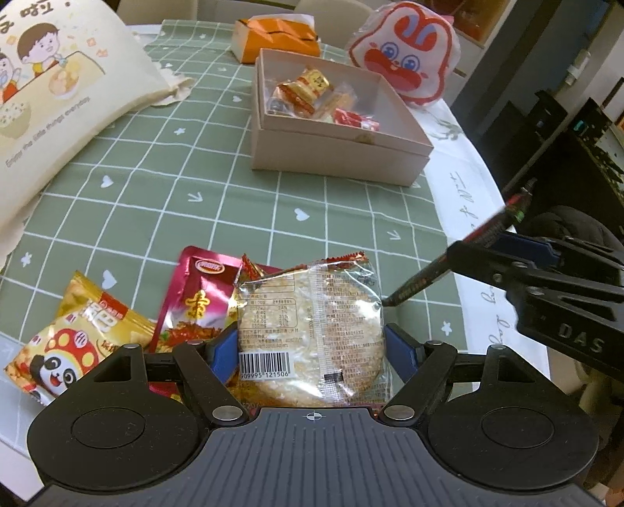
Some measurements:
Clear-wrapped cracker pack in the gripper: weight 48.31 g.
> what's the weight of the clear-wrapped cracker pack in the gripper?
The cracker pack weighs 48.31 g.
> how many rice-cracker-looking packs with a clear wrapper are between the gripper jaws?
There is one clear-wrapped pack between the jaws.
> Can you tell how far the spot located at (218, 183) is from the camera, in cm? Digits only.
26.8
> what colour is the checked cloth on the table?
The cloth is green with white grid lines.
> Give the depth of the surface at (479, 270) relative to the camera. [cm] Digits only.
13.2
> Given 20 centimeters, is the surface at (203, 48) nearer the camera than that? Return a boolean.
false
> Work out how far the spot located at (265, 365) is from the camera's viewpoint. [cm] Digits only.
12.3
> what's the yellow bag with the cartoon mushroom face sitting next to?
A magenta foil pouch
